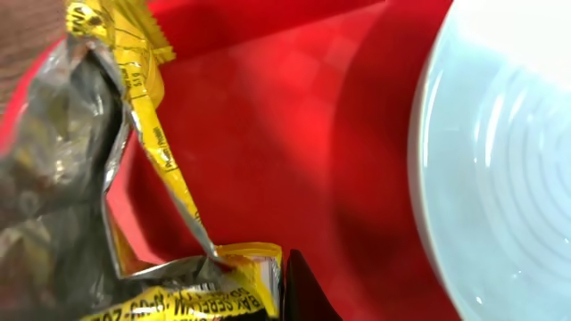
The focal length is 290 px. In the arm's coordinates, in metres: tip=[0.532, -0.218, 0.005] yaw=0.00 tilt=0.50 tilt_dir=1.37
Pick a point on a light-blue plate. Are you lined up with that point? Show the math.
Light-blue plate: pixel (491, 142)
Where the gripper would land: (280, 254)
Gap right in the picture: about 0.078 m
Gap up in the picture: about 0.041 m
Picture right, in the arm's axes = (cos(yaw), sin(yaw)) = (cos(0.00), sin(0.00)) = (1.000, 0.000)
Picture up, in the arm's axes = (-sin(yaw), cos(yaw)) = (0.000, 1.000)
Move = gap right * picture right + gap up * picture up = 0.078 * (1.000, 0.000) + 0.041 * (0.000, 1.000) = (0.078, 0.041) m
Target = tip + move = (0.532, -0.218) + (0.078, 0.041) = (0.610, -0.177) m
Length of the move = sqrt(0.078^2 + 0.041^2) = 0.088 m
Lined up (within 0.02 m)? 0.088 >= 0.02, so no
